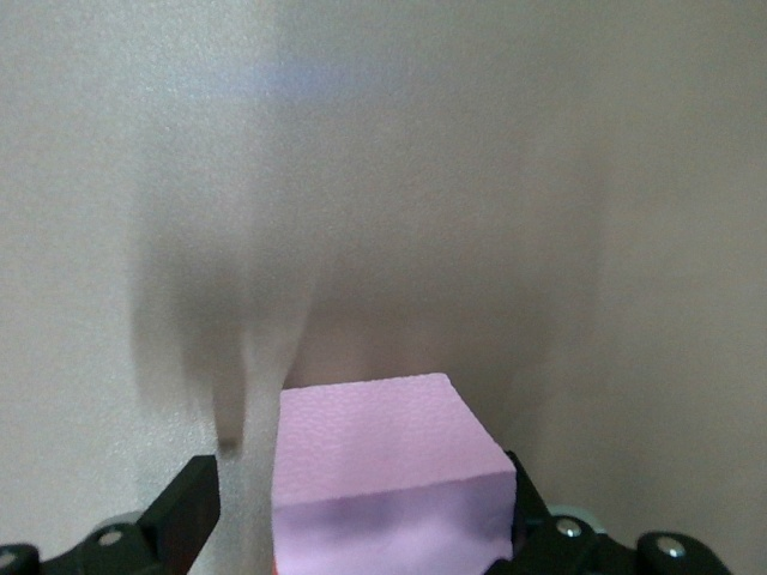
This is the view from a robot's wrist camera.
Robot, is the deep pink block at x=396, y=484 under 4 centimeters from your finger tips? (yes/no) no
